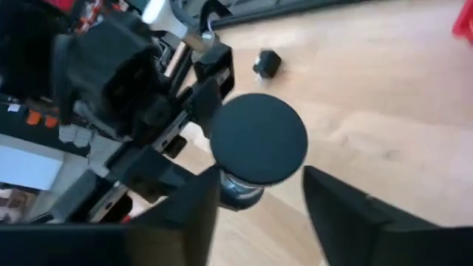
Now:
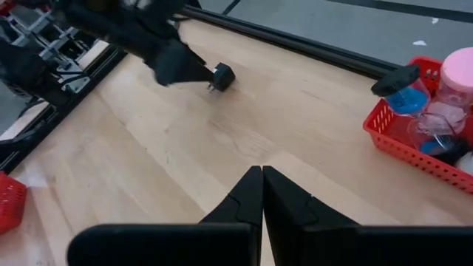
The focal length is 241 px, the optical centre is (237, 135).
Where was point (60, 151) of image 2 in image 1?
hidden
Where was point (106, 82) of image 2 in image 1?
hidden
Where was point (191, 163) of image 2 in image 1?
hidden
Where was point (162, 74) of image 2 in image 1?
moved
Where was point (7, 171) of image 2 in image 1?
hidden
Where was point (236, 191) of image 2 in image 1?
on the gripper
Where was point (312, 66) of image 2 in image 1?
[363, 10]
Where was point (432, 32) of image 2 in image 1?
out of view
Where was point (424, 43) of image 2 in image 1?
out of view
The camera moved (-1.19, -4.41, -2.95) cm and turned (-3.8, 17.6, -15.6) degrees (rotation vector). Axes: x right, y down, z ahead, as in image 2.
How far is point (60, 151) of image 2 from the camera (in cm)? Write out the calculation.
In image 1: hidden, so can't triangulate
Estimated depth ≈ 54.4 cm
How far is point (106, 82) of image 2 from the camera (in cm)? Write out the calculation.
In image 1: hidden, so can't triangulate
Estimated depth ≈ 61.1 cm
